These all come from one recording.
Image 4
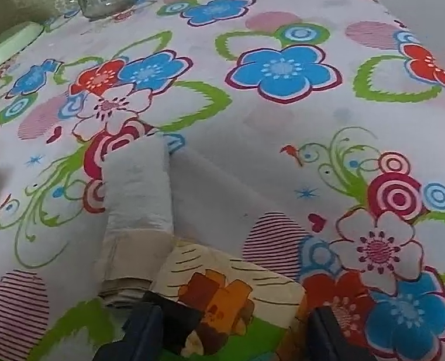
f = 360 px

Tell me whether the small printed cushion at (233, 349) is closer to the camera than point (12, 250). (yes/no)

Yes.

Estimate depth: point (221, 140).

20.5 centimetres or so.

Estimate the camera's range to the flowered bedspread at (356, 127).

It's roughly 19.2 centimetres from the lens.

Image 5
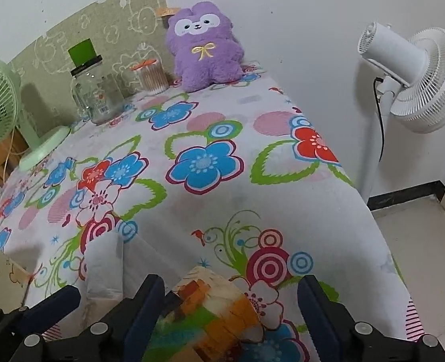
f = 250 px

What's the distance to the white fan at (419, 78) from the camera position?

The camera is 37.3 centimetres from the white fan at (419, 78).

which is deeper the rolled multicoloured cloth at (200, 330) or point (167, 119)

Point (167, 119) is farther.

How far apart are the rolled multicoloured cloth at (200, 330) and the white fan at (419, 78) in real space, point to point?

Close to 60.0 centimetres.

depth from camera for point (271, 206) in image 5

It's roughly 18.6 centimetres from the lens.

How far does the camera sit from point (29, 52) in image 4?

Somewhere near 45.5 centimetres.

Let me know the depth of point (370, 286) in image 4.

12.7 centimetres or so.

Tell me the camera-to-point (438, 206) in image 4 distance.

About 14.5 centimetres from the camera.

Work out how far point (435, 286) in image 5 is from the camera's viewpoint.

The depth is 62.1 centimetres.

